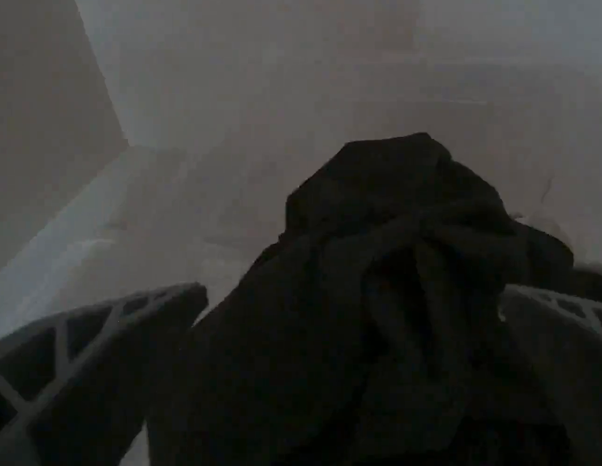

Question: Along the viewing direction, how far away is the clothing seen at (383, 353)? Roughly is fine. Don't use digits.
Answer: two hundred sixteen millimetres

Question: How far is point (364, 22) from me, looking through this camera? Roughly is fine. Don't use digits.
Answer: five hundred eighteen millimetres

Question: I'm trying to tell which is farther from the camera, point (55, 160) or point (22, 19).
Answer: point (55, 160)

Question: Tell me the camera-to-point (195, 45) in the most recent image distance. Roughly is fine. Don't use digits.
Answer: six hundred thirteen millimetres

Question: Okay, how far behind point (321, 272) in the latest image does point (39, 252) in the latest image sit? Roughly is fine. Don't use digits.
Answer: three hundred seventy millimetres

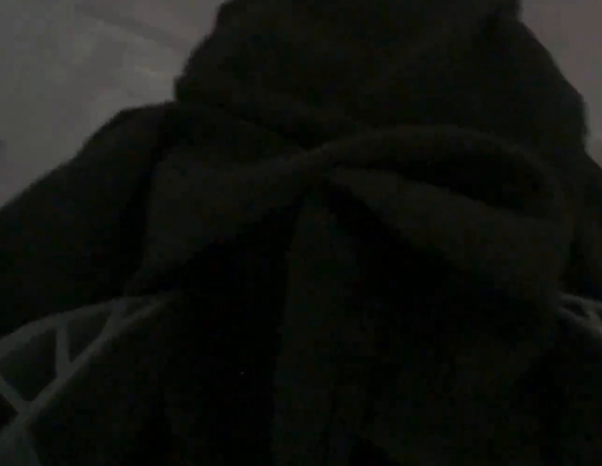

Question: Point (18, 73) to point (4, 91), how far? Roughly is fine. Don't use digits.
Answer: twenty-one millimetres

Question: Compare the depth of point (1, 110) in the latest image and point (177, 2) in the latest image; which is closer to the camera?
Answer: point (1, 110) in the latest image

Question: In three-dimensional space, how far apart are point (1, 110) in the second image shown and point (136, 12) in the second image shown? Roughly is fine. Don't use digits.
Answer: one hundred forty-eight millimetres

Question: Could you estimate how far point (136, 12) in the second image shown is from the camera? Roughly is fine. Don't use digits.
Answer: four hundred ten millimetres

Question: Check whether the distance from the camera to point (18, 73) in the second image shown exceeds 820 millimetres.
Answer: no

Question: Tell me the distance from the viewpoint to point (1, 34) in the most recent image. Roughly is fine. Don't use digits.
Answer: three hundred ninety-three millimetres

